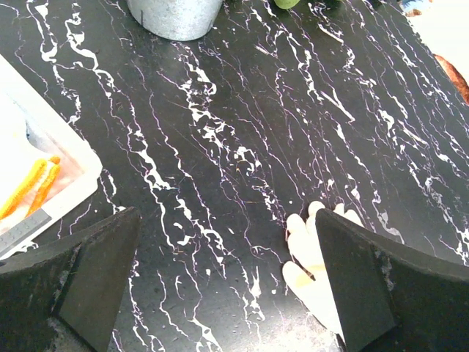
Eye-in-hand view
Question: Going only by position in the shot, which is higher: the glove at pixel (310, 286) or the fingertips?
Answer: The fingertips are higher in the shot.

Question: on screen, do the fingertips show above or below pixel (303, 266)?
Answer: The fingertips appear above pixel (303, 266) in the frame.

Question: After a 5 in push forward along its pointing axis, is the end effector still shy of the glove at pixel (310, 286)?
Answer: No

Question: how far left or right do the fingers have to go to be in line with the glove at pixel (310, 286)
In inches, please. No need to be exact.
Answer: 4 in right or so.

